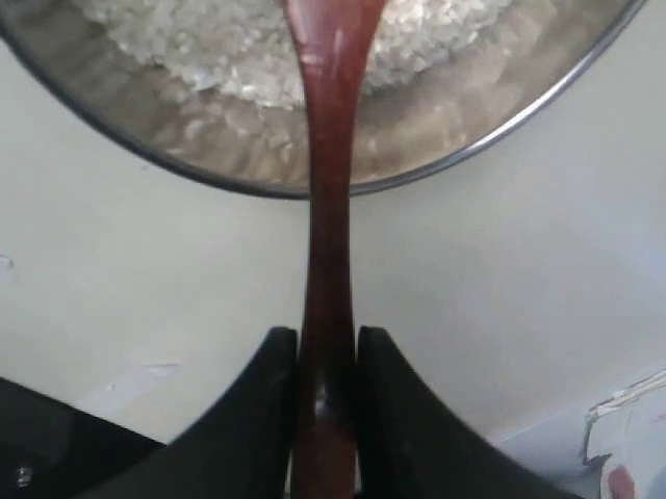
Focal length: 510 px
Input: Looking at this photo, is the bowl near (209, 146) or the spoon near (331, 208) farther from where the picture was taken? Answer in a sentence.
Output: Of the bowl near (209, 146) and the spoon near (331, 208), the more distant from the viewpoint is the bowl.
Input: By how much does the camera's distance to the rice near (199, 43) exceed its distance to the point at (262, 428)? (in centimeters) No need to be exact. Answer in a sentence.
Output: Relative to the camera, the rice near (199, 43) is deeper than the point at (262, 428) by 4 cm.
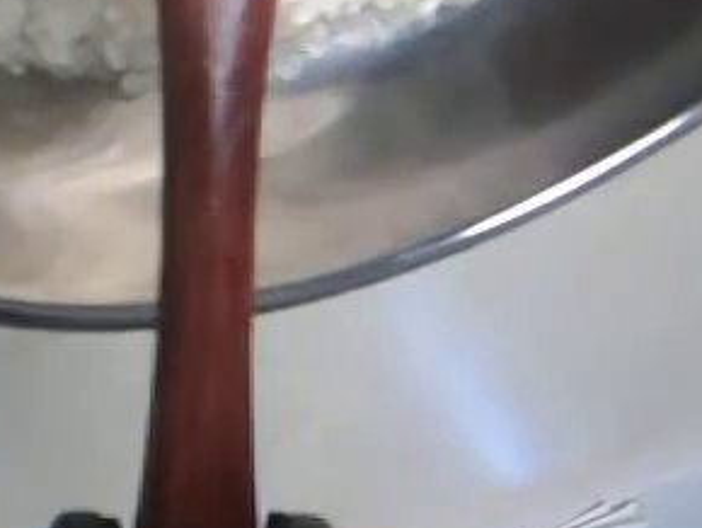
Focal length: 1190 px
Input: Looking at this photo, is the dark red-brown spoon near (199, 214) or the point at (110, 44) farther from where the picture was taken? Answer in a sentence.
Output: Of the dark red-brown spoon near (199, 214) and the point at (110, 44), the more distant from the viewpoint is the point at (110, 44).
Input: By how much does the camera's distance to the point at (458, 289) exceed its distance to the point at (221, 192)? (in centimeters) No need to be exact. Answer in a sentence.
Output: Relative to the camera, the point at (458, 289) is deeper than the point at (221, 192) by 22 cm.
